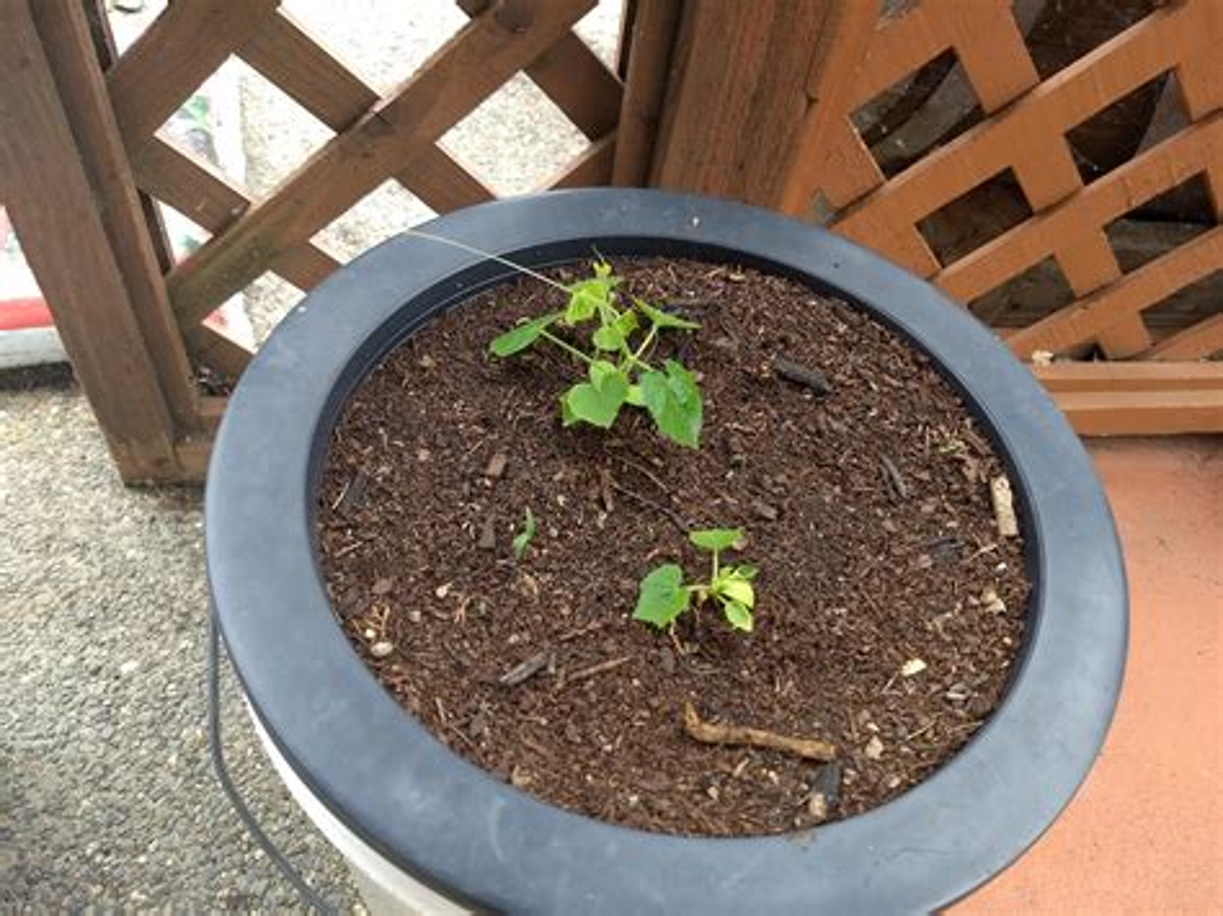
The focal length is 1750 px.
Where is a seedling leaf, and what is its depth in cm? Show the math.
Pixel: (674, 403)
Edge pixels: (656, 370), (692, 447)
Size in the image = √((692 - 656)² + (447 - 370)²) = 85 px
Physical size ≈ 4.5 cm
Depth = focal length × physical size / size in the image = 1750 × 4.5 / 85 = 92.6 cm
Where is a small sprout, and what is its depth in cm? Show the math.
Pixel: (617, 359)
Edge pixels: (550, 313), (700, 427)
Size in the image = √((700 - 550)² + (427 - 313)²) = 188 px
Physical size ≈ 10.2 cm
Depth = focal length × physical size / size in the image = 1750 × 10.2 / 188 = 94.9 cm
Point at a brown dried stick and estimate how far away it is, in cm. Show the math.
Pixel: (754, 739)
Edge pixels: (685, 723), (834, 754)
Size in the image = √((834 - 685)² + (754 - 723)²) = 152 px
Physical size ≈ 7.5 cm
Depth = focal length × physical size / size in the image = 1750 × 7.5 / 152 = 86.3 cm
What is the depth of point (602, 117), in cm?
122.5
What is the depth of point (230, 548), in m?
0.859
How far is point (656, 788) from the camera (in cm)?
83.9
